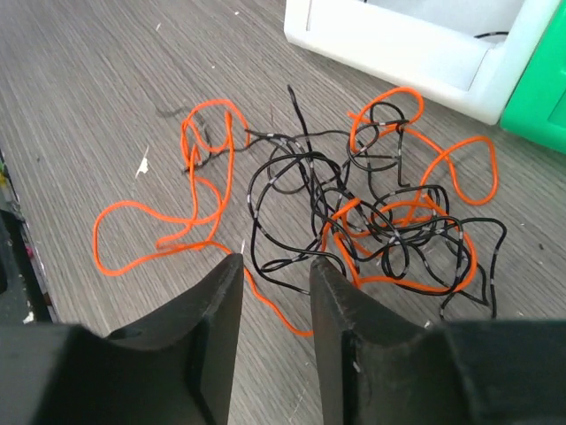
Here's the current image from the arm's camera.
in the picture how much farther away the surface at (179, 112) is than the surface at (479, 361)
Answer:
9.0 in.
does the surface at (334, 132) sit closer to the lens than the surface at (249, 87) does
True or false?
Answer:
True.
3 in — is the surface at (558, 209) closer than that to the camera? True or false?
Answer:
False.
